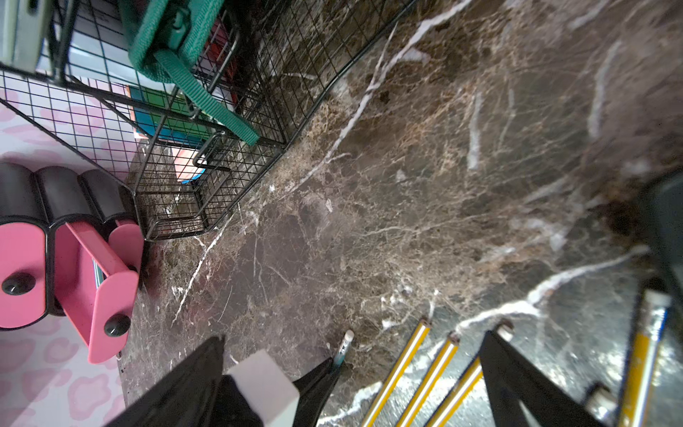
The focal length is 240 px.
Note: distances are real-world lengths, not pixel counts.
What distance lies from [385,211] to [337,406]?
172 millimetres

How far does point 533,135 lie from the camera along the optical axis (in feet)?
0.431

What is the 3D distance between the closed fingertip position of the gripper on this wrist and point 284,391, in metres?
0.043

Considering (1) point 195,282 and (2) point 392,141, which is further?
(1) point 195,282

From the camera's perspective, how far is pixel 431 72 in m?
0.159

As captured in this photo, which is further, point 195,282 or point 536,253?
point 195,282

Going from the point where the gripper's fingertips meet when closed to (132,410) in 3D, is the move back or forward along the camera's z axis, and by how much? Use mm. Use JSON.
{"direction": "back", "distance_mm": 39}

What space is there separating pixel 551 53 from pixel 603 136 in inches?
1.86

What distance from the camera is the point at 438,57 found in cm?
15.7

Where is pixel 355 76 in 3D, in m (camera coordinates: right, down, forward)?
(0.014, -0.103, 0.192)

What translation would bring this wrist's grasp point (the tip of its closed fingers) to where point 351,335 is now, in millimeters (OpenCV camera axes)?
(6, 45, 110)

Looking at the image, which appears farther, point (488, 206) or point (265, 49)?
point (265, 49)

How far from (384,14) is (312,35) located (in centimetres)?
7.0

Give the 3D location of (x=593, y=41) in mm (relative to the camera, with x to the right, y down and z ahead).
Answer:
(125, -79, 117)

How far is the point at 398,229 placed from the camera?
0.581ft

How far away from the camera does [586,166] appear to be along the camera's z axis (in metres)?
0.120

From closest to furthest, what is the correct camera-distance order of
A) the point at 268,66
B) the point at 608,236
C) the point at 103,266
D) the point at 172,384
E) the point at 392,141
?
1. the point at 172,384
2. the point at 608,236
3. the point at 392,141
4. the point at 268,66
5. the point at 103,266

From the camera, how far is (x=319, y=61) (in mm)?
211

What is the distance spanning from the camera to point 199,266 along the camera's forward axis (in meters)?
0.353

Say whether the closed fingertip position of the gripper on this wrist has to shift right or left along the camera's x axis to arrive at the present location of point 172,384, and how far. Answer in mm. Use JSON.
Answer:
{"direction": "left", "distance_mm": 51}

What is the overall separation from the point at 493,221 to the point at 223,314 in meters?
0.328

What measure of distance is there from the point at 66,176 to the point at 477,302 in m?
0.691

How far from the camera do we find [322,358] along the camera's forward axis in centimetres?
22.5

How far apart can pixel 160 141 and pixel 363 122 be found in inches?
8.02

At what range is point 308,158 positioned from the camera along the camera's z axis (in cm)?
22.4

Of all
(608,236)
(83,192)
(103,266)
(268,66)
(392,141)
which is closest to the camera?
(608,236)

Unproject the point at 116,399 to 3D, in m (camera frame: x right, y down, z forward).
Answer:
(-0.588, 0.459, 0.636)
